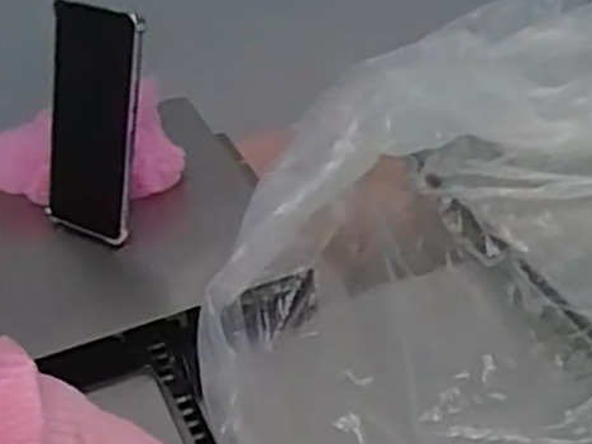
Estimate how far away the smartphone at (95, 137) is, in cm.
64.4
